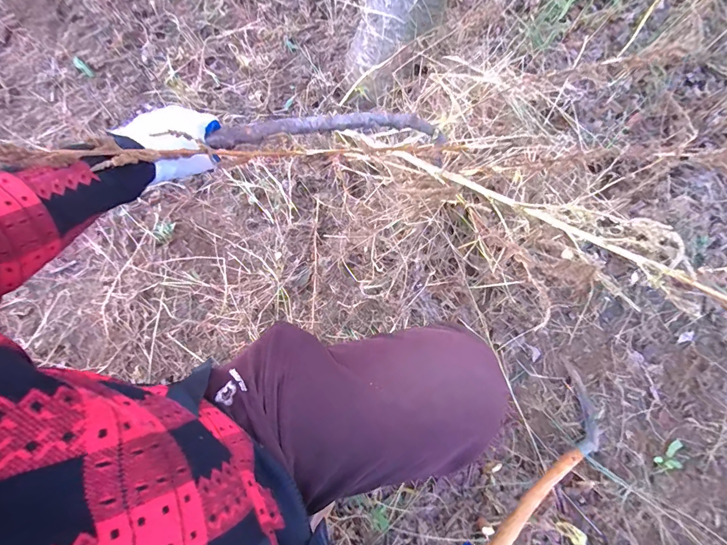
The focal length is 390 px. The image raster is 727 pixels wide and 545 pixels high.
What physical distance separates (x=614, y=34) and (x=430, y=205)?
92.7 centimetres

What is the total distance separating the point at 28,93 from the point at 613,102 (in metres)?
1.584

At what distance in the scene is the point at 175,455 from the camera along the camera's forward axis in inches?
9.30

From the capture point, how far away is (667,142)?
3.368 feet

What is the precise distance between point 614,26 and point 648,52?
0.135 meters

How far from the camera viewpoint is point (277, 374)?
43.7 centimetres

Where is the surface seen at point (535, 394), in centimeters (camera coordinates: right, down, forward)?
(36.3, 25.8, 81.4)

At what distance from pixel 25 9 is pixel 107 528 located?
5.048ft

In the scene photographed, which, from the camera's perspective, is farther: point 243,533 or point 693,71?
point 693,71

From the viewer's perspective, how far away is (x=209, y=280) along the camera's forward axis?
2.825 feet

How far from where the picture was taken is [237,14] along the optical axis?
1108 mm

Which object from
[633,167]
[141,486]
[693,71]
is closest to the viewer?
[141,486]

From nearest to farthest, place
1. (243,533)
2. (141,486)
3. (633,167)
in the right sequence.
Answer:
(141,486), (243,533), (633,167)

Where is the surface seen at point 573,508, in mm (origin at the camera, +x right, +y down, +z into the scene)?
(397, 447, 731)

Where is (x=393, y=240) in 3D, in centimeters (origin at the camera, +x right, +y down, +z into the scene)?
(6.8, -7.2, 87.9)

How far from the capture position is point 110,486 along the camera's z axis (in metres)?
0.195

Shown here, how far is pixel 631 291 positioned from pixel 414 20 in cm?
79.6

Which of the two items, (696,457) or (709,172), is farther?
(709,172)

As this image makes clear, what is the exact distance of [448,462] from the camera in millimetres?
413

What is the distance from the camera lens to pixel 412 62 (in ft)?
3.074

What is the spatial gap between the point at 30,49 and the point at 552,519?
1.683 metres

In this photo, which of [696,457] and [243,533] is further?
[696,457]

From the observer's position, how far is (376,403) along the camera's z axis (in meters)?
0.384
